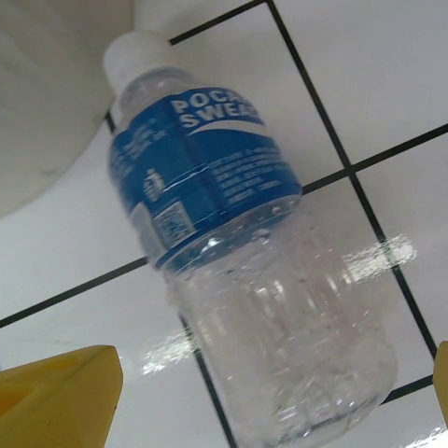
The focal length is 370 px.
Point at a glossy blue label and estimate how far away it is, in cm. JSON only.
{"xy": [195, 162], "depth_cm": 11.5}
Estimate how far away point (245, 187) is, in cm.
11.6
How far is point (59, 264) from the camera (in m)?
0.184
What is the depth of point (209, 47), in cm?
18.7
